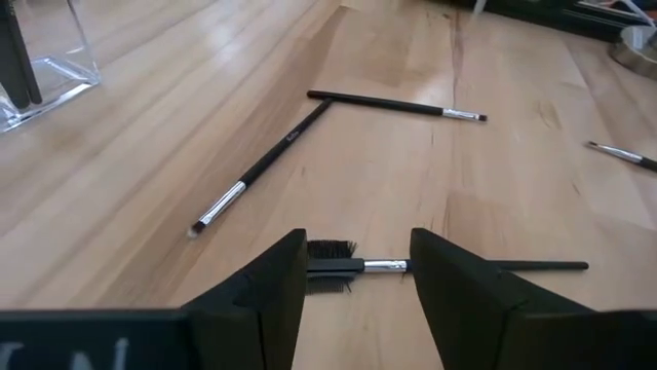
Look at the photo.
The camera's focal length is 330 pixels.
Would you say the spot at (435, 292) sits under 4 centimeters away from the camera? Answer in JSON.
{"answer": false}
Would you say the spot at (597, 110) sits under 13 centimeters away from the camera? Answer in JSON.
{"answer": false}
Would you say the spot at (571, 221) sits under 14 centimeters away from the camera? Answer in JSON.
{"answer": false}
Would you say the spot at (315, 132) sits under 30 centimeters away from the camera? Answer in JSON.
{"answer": true}
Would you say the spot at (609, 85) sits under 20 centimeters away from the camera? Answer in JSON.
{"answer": false}
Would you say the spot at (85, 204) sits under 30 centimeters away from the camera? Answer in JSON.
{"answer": true}
